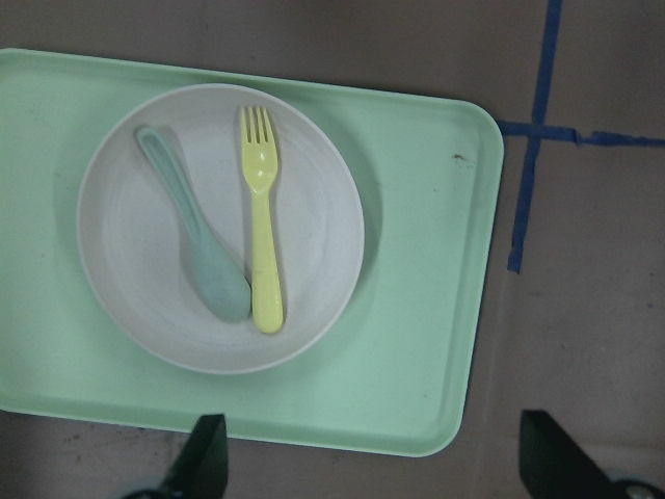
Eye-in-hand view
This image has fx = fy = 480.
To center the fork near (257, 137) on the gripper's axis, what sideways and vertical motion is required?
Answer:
6.8 cm left, 12.1 cm up.
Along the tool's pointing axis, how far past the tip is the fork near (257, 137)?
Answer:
Roughly 19.4 cm.
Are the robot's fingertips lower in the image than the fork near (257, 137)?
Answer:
Yes.
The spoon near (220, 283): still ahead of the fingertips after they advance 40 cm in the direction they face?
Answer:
No.
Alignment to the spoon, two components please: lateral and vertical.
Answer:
9.8 cm left, 1.5 cm up.
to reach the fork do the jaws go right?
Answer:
No.
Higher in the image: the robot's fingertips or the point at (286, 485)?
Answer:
The robot's fingertips.
